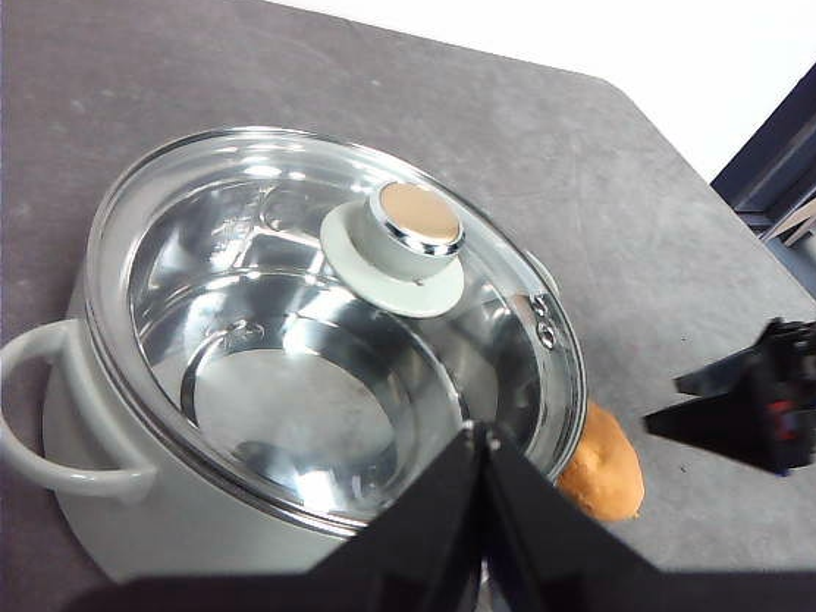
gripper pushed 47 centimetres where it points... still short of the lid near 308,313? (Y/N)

N.

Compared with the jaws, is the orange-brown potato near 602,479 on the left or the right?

Going by the photo, right.

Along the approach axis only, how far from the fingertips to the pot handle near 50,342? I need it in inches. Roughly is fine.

5 inches from the fingertips.

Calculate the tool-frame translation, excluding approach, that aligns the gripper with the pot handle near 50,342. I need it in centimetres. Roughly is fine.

Move 16 centimetres left and 3 centimetres down.

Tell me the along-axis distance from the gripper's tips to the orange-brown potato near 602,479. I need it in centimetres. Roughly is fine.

24 centimetres or so.

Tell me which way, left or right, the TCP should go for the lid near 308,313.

Left, no doubt.

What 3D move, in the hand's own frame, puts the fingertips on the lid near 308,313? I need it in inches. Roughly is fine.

The gripper should go 4 inches left, 3 inches down and 10 inches forward.

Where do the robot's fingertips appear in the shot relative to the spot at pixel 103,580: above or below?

In the shot, the robot's fingertips are above the spot at pixel 103,580.

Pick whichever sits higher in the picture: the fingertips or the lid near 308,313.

In the picture, the lid near 308,313 appears higher than the fingertips.

